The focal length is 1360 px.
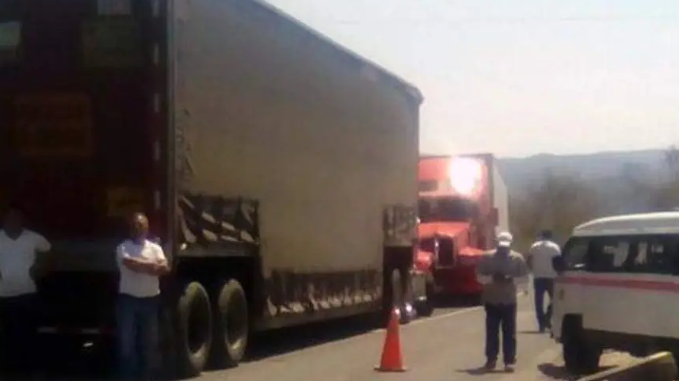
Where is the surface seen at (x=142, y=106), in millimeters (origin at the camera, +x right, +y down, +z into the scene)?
(-2104, -896, 14634)

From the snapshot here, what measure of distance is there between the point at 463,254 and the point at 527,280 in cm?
1483

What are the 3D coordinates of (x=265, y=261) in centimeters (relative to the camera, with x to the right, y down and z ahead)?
(-96, 93, 1789)

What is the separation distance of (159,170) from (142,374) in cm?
218

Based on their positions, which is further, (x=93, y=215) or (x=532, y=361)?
(x=532, y=361)

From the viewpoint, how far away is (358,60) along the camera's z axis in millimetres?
22609

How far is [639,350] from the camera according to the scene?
1435 centimetres

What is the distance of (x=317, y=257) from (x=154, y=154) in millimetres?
6274

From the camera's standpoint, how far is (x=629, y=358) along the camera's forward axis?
700 inches

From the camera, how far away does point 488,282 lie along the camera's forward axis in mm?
16967

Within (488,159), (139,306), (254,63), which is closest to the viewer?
(139,306)

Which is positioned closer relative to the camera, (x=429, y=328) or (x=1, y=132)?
(x=1, y=132)

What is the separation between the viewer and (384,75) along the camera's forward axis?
81.1 feet

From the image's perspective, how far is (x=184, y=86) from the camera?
1491 cm

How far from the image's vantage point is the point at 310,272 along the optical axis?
2001 cm

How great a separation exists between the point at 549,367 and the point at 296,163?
4.66 m

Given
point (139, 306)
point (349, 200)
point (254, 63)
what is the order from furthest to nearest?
1. point (349, 200)
2. point (254, 63)
3. point (139, 306)

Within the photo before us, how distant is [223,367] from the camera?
16712mm

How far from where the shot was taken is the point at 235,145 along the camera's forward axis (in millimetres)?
16798

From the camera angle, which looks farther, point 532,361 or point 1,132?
point 532,361

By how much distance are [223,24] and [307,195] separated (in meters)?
4.24

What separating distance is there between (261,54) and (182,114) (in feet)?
10.1

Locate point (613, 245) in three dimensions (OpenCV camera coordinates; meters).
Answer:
(3.07, 0.61, 15.16)
